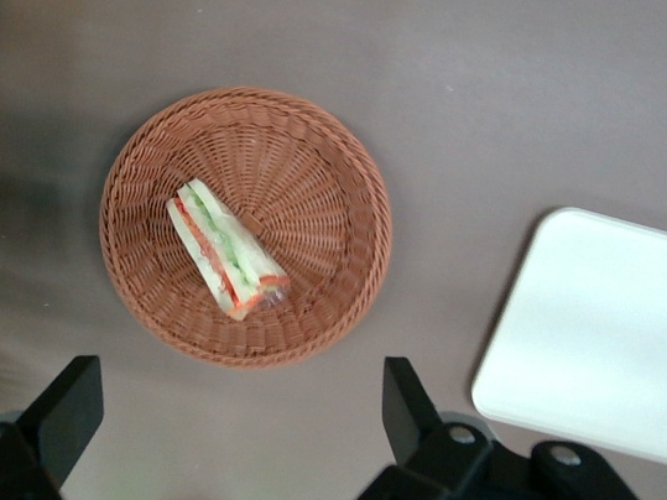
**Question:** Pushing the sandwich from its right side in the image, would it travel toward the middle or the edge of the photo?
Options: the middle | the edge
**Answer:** the edge

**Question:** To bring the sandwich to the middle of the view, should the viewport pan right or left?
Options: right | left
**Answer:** left

